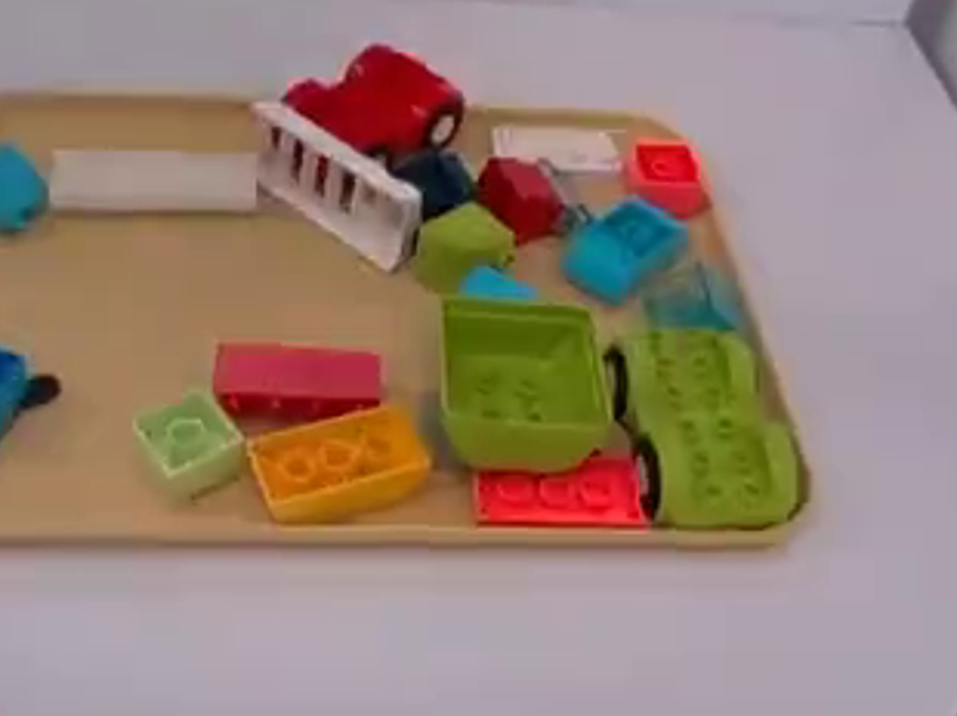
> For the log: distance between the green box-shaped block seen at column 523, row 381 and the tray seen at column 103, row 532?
Roughly 17.3 cm.
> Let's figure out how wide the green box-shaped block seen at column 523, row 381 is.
Roughly 6.3 cm.
